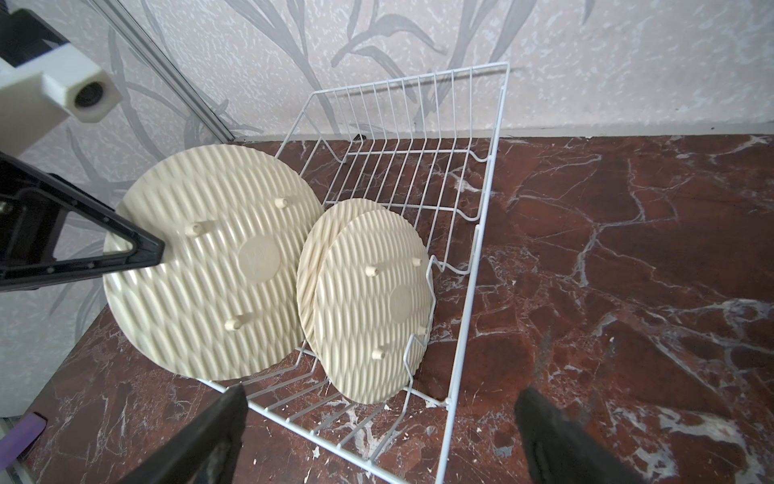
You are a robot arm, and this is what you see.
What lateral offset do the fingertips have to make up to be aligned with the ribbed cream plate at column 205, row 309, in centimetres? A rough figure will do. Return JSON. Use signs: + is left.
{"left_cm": 12}

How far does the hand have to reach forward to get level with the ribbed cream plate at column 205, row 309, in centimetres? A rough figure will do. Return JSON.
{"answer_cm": 9}

